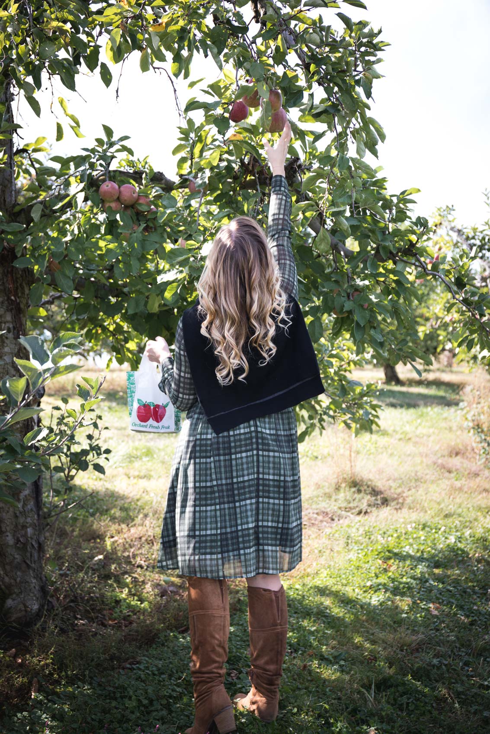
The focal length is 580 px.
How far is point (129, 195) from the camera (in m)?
2.396
